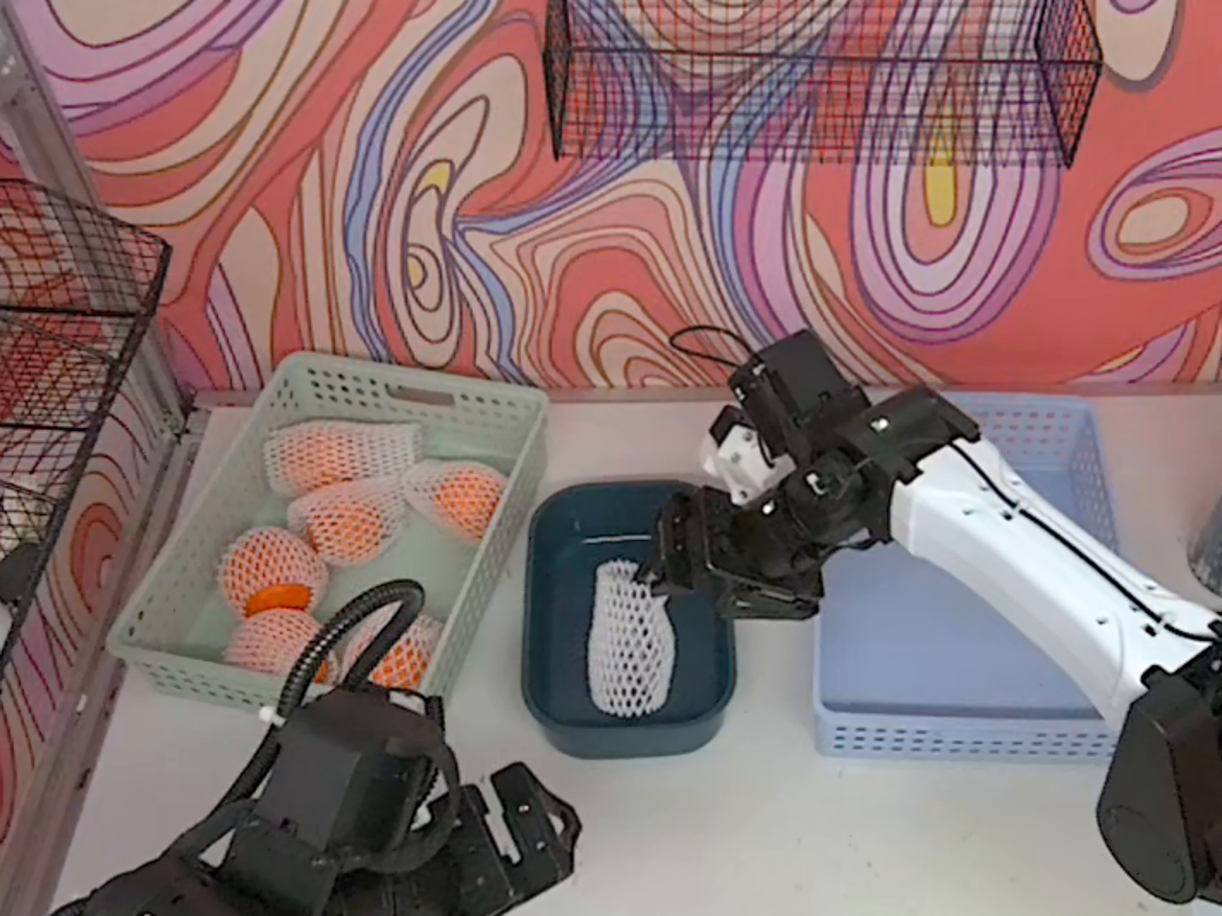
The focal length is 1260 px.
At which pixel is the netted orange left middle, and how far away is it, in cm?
(265, 555), 101.0 cm
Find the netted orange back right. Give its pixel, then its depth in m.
(461, 495), 1.071 m
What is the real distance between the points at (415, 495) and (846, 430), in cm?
51.0
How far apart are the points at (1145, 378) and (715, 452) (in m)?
0.568
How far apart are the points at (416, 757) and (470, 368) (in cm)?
73.8
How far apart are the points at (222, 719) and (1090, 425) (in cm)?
76.2
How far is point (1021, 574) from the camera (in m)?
0.636
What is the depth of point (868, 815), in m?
0.971
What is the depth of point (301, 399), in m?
1.164
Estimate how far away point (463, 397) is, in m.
1.136
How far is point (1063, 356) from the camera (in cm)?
124.2
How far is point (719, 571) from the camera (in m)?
0.814
